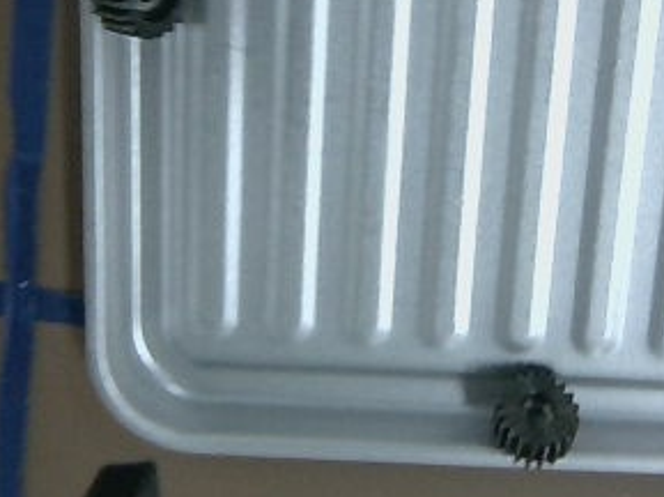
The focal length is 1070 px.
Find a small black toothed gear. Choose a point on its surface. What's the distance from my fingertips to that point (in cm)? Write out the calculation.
Where the fingertips would meet: at (478, 482), depth ≈ 16.0 cm
Small black toothed gear: at (536, 417), depth ≈ 27.7 cm
Forward = object depth − fingertip depth = 27.7 − 16.0 = 11.7 cm
Right of the fingertips ≈ 2.4 cm
Down from the fingertips ≈ 2.5 cm
Distance = √(forward² + right² + down²) = √(11.7² + 2.4² + 2.5²) = 12.2 cm
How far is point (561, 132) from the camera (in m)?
0.270
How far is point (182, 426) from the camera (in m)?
0.280
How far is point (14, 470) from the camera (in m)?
0.297
